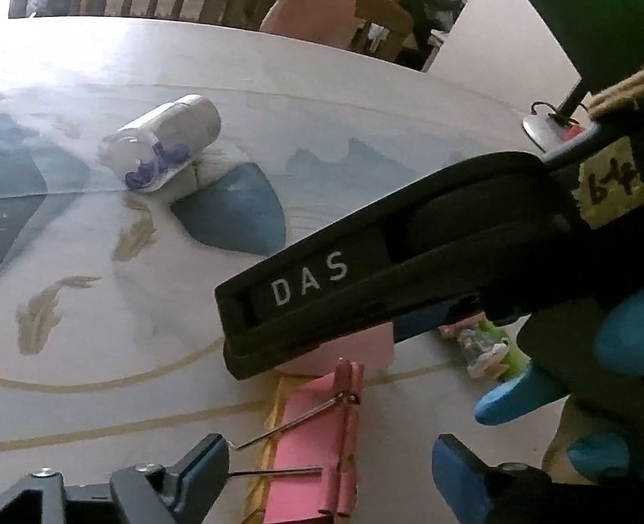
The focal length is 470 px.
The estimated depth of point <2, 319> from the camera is 173 millimeters.
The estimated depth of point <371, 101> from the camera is 491 millimeters.
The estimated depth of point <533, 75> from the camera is 925 millimeters.
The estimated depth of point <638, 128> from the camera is 75 millimeters.
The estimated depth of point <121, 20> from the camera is 446 millimeters.
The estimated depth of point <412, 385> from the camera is 232 millimeters.
